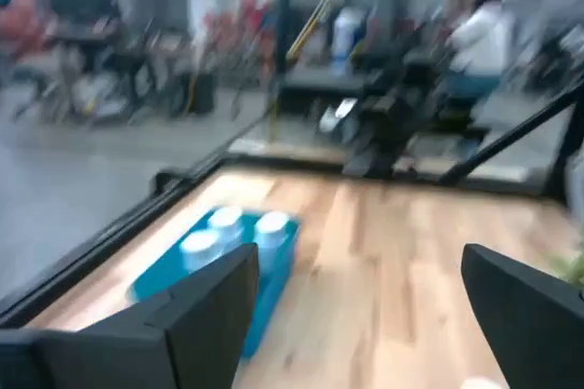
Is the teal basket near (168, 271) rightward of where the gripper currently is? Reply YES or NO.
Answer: NO.
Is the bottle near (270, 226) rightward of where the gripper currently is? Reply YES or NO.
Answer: NO.
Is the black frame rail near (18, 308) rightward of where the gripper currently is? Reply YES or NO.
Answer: NO.
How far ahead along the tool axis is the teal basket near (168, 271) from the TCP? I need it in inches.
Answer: 9.2 in.
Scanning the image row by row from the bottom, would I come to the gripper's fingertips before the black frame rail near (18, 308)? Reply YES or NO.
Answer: NO.
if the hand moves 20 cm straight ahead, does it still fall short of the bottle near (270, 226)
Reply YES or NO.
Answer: YES.
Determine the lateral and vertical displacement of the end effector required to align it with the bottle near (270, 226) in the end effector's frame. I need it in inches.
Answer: Left 3.4 in / down 5.1 in.
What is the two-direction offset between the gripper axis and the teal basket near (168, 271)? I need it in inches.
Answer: Left 7.4 in / down 5.9 in.
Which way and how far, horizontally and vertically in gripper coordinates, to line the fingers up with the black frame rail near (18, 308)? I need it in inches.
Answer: Left 13.6 in / down 7.2 in.
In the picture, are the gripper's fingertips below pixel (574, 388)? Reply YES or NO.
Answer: NO.
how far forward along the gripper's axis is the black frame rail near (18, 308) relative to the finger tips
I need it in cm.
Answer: 21.2 cm.
